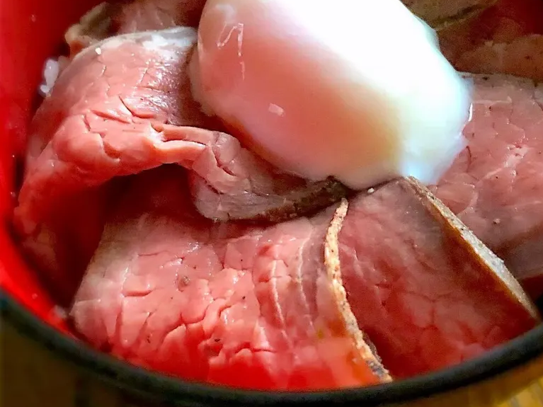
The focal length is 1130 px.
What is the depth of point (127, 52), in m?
0.234
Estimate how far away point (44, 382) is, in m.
0.230
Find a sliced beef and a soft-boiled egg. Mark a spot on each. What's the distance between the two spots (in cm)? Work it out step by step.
Sliced beef: pixel (141, 136), depth ≈ 21.8 cm
Soft-boiled egg: pixel (325, 68), depth ≈ 21.7 cm
Offset across the image ≈ 3.8 cm
Depth offset = 21.8 − 21.7 = 0.1 cm
Straight-line distance = √(offset across the image² + depth offset²) = √(3.8² + 0.1²) = 3.8 cm
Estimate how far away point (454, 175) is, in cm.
22.3
